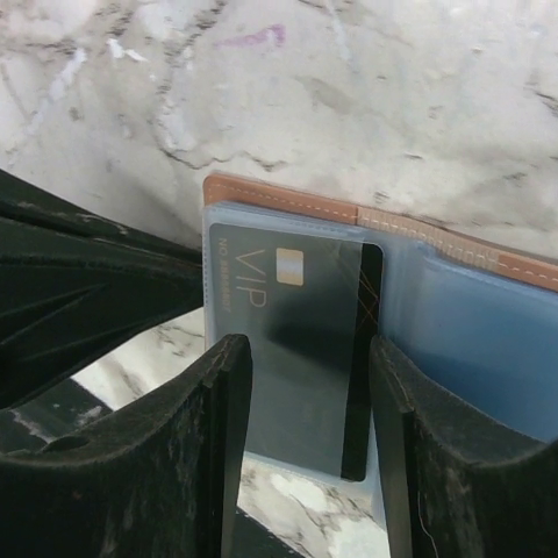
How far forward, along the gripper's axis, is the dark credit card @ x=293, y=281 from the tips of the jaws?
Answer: 16mm
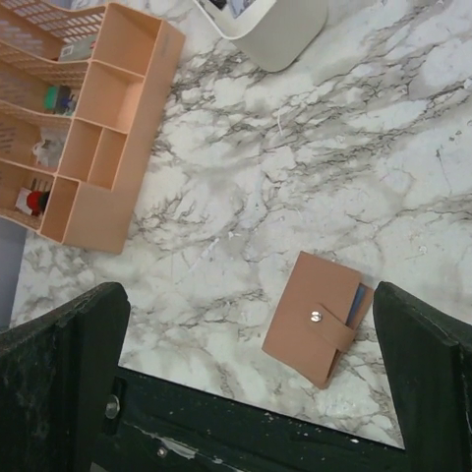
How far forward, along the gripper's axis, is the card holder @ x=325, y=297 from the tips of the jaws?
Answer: 126mm
